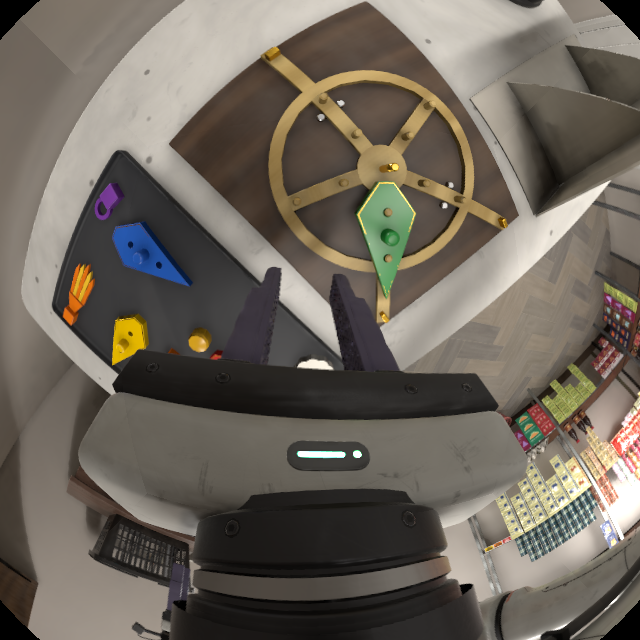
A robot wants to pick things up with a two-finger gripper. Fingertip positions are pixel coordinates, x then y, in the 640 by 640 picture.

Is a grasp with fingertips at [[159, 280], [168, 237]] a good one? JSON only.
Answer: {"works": false, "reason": "misses"}

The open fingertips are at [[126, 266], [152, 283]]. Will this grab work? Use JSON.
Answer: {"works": false, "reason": "misses"}

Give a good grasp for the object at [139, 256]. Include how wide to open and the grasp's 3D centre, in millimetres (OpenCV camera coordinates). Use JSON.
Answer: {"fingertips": [[137, 241], [150, 269]], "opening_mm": 38, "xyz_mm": [-206, -76, 244]}

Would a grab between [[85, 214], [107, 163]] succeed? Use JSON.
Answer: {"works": false, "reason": "misses"}

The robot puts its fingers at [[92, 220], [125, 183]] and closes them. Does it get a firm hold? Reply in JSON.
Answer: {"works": true}

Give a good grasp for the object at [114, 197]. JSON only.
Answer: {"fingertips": [[92, 220], [127, 185]]}

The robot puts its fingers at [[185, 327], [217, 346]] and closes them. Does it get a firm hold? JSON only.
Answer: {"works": true}

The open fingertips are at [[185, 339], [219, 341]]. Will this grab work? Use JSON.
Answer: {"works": true}

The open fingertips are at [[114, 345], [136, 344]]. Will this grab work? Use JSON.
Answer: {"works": true}

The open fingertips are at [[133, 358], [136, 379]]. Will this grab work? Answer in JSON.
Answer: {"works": false, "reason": "misses"}

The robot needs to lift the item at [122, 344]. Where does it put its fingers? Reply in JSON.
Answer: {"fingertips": [[116, 335], [132, 351]]}

